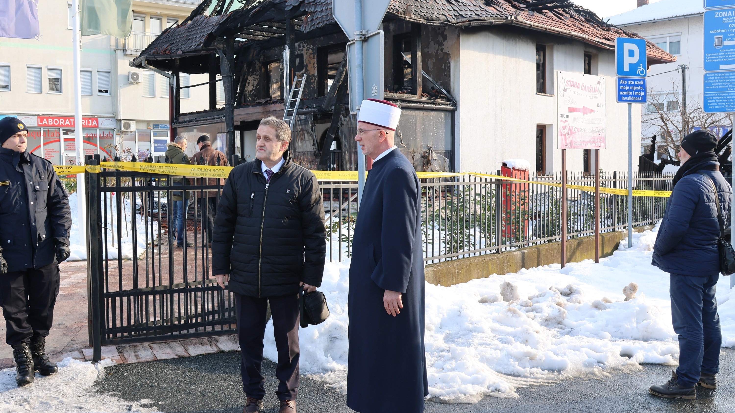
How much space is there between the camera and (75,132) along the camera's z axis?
37.8 ft

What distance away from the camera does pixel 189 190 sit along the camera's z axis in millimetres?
5426

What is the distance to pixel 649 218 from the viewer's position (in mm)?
14219

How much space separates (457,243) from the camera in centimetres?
865

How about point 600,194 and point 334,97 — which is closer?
point 600,194

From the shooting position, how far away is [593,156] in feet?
78.0

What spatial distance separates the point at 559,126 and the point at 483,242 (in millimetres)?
2012

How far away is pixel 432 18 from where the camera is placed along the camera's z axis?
15.9m

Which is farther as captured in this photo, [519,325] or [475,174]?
[475,174]

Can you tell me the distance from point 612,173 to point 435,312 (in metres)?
17.4

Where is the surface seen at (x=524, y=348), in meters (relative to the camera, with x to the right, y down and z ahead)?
(1.29, 1.16, 5.22)

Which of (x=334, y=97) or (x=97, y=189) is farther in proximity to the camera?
(x=334, y=97)

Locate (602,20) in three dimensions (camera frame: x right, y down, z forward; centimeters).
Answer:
(868, -687, 2355)

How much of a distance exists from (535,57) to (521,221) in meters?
11.9

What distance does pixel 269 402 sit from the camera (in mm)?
4355

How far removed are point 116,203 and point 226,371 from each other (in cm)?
167

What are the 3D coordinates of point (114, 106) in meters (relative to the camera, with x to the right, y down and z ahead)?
(-15.84, -6.25, 39.88)

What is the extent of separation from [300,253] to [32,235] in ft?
6.72

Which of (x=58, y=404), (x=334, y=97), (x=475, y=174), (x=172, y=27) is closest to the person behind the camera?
(x=58, y=404)

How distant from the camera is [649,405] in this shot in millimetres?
4375

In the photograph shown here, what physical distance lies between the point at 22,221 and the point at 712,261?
5.02 meters

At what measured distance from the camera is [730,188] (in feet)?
16.3

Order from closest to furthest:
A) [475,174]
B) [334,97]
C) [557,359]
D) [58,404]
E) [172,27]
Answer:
[58,404]
[557,359]
[475,174]
[334,97]
[172,27]
